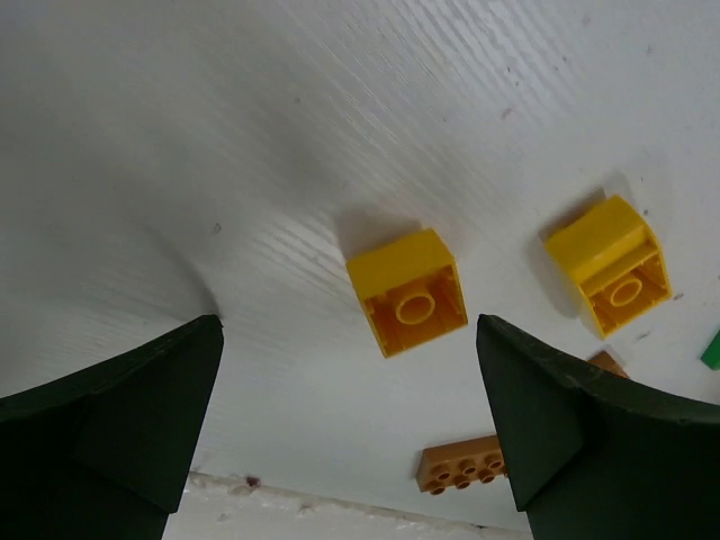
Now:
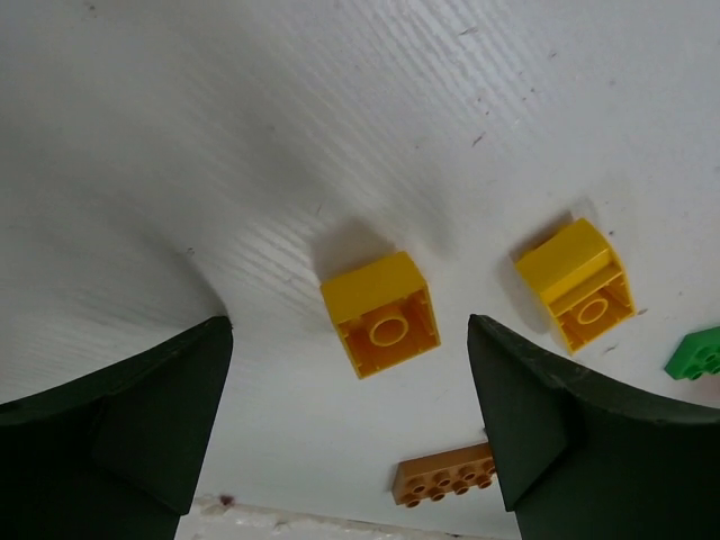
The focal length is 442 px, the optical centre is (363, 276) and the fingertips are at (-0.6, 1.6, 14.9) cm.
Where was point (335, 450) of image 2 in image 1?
[360, 434]
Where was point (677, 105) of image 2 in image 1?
out of view
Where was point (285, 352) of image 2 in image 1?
[311, 332]
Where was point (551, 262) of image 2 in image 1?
[582, 241]
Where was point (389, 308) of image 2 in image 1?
[416, 285]
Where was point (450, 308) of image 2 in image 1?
[477, 288]
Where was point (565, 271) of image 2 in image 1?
[596, 249]
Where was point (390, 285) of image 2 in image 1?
[416, 262]
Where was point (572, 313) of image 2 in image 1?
[604, 294]
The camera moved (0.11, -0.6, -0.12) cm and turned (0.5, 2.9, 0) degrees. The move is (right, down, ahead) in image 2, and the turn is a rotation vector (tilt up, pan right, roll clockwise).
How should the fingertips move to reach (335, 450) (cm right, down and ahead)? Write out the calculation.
Match in image 1: (360, 434)
Lens distortion: small
Without the rotation = (360, 434) rotated by (-0.5, -2.9, 0) degrees = (338, 439)
Disparity in y = 439 - 450 = -11 px
Pixels from centre = 439 - 276 = 163 px
Depth = (focal length * move down - pixels from centre * move ahead) / disparity = (442 * (-0.6) - 163 * (-0.12)) / (-11) = (-265.2 - (-19.56)) / (-11) = -245.64 / (-11) = 22.3 cm
Right of the camera = (x - centre x) * depth / focal length = (335 - 363) * 22.3 / 442 = -1.4 cm
Down from the camera = (y - centre y) * depth / focal length = (450 - 276) * 22.3 / 442 = 8.8 cm
Offset = (right, down, depth) - fingertips = (-1.4, 8.8, 22.3) - (-0.6, 1.6, 14.9) = (-0.8, 7.2, 7.4) cm
Would closing now pinch that exact spot? no
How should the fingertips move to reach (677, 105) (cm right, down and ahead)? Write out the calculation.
Match in image 1: out of view, so can't triangulate
Depth ~ 15.1 cm
Right of the camera ~ 10.9 cm
Down from the camera ~ -5.9 cm
Offset = (right, down, depth) - fingertips = (10.9, -5.9, 15.1) - (-0.6, 1.6, 14.9) = (11.5, -7.5, 0.2) cm
Would closing now pinch that exact spot? no
